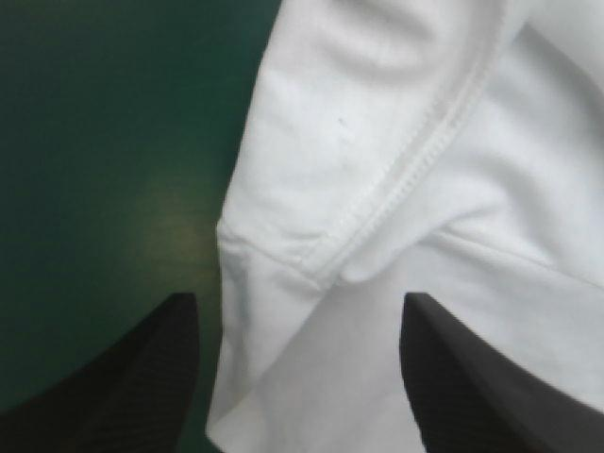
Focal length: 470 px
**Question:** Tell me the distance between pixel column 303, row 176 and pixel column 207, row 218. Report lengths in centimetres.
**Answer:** 3.9 centimetres or so.

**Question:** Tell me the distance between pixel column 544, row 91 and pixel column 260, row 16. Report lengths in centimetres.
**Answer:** 8.3 centimetres or so.

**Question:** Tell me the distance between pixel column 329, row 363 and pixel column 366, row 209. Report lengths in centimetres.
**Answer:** 5.8 centimetres or so.

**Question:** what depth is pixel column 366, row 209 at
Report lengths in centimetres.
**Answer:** Roughly 13.3 centimetres.

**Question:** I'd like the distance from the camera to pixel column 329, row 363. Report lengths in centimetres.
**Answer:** That's 15.6 centimetres.

